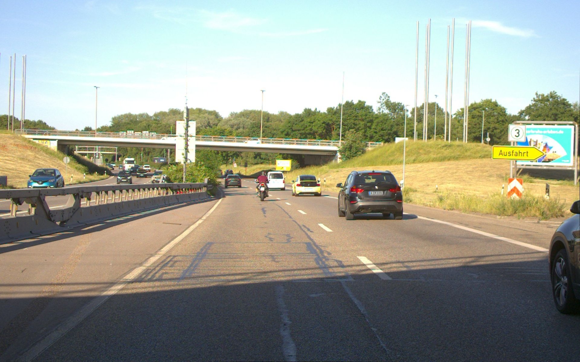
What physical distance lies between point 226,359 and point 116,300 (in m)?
3.97

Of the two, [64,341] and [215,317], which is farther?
[215,317]

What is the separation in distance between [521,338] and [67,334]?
4181mm

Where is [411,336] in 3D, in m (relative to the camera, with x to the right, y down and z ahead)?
(1.14, 1.45, 9.50)

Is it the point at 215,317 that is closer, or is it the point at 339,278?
the point at 215,317

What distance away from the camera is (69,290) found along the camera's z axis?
1256 cm

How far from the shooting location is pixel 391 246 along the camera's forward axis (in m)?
21.0

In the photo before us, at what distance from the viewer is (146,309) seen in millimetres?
11266

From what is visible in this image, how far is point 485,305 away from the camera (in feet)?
38.4

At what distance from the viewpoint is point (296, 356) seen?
334 inches

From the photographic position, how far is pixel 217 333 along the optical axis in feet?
31.6

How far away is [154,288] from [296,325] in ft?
11.5

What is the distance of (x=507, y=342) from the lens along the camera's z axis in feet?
30.4

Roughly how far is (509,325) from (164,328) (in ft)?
11.2

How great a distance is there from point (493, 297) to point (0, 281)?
607 centimetres

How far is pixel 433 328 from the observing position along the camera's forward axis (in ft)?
32.9

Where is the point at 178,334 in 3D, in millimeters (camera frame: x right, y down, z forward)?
(-1016, 1439, 9558)

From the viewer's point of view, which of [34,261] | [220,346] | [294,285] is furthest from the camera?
[34,261]

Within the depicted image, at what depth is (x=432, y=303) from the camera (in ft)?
38.8

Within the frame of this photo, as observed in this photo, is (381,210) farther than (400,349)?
Yes

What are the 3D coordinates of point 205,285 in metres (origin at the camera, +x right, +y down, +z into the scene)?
(-1.08, 1.41, 13.62)

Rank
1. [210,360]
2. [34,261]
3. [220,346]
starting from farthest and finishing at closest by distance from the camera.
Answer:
[34,261]
[220,346]
[210,360]

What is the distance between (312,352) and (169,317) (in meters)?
2.55
